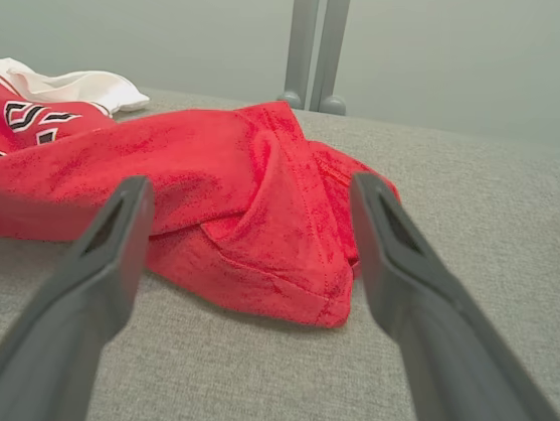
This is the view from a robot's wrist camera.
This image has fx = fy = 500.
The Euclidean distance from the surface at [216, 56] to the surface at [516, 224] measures 54 cm.
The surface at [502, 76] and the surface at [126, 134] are 65 cm apart.
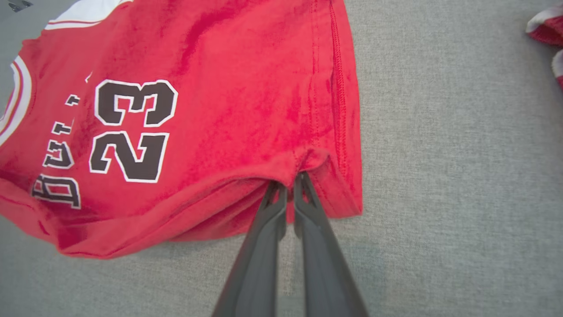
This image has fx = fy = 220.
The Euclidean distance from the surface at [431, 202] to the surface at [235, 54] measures 19 cm.
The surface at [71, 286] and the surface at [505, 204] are 33 cm apart.
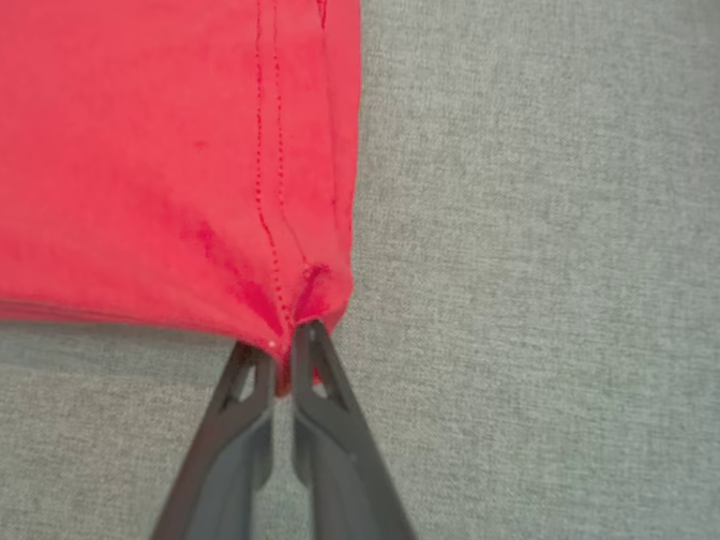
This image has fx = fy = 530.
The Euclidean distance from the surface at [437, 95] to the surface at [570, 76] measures 5 cm.
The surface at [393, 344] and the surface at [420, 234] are 3 cm apart.
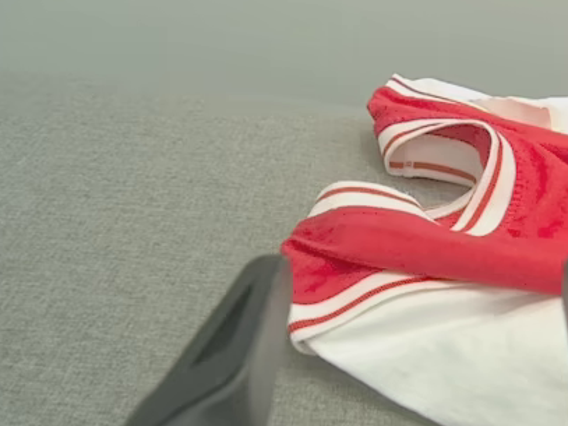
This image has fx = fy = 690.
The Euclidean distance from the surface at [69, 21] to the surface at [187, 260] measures 57 cm.
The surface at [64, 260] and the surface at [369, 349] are 14 cm apart.
